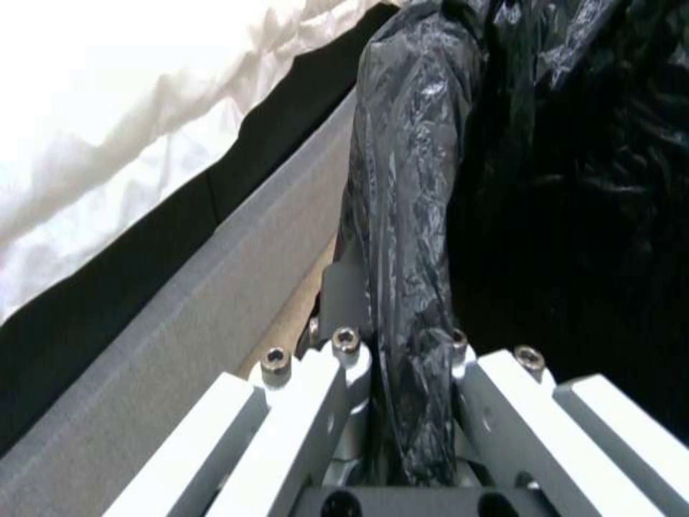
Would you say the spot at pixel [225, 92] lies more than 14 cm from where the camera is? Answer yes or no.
yes

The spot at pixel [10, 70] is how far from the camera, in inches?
8 in

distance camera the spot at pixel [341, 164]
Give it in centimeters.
76 cm

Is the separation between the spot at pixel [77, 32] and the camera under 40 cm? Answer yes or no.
yes

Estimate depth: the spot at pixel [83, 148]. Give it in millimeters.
251 mm

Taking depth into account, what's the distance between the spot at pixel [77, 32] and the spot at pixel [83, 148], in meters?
0.06 m

